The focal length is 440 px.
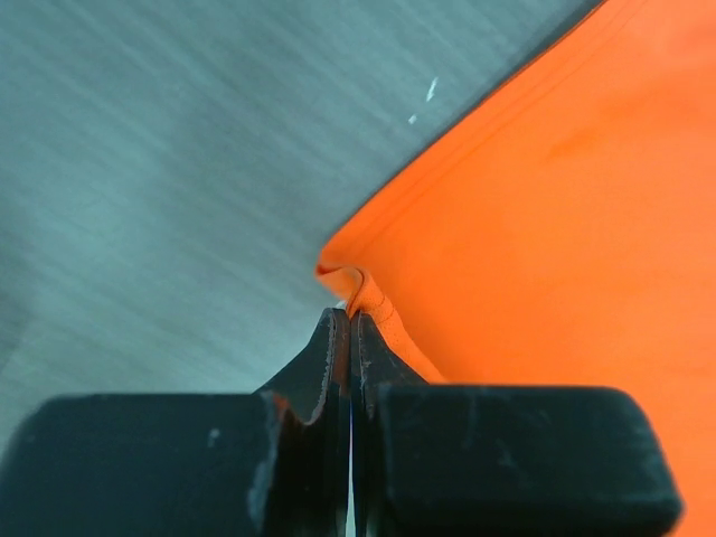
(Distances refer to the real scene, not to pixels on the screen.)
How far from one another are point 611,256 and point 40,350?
0.28 m

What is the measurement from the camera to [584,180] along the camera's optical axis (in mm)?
211

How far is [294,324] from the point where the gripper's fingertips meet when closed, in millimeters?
86

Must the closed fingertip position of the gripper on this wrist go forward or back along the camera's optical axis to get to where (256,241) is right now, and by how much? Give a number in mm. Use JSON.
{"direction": "forward", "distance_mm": 69}

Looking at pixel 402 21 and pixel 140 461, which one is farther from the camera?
pixel 402 21

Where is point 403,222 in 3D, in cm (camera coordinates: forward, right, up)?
(22.3, 2.2, 2.5)

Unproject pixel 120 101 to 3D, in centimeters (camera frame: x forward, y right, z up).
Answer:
(19.5, -10.7, 7.6)

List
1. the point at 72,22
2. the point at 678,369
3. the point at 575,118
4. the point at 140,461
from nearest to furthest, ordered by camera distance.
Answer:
1. the point at 140,461
2. the point at 72,22
3. the point at 575,118
4. the point at 678,369

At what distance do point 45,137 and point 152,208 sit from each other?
53 mm

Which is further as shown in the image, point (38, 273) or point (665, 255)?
point (665, 255)

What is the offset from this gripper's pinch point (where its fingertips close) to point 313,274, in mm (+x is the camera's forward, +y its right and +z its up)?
(77, -20, 16)

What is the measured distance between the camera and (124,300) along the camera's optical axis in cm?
21.1

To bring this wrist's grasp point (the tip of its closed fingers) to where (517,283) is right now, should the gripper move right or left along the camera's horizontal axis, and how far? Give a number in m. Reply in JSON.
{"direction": "right", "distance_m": 0.081}

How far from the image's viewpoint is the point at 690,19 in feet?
0.73

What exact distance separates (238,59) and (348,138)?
62 millimetres

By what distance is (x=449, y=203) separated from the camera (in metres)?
0.22

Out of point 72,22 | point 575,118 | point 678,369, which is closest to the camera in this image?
point 72,22

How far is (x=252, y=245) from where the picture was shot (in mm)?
218

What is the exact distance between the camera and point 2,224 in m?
0.19

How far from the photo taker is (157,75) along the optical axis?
0.642 ft

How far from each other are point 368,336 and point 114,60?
6.80 inches

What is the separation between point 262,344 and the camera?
0.23m

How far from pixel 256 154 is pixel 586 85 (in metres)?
0.17

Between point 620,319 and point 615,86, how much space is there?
0.12 m

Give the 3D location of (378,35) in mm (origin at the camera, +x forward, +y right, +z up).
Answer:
(211, 10, 114)

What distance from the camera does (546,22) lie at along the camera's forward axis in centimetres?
22.6
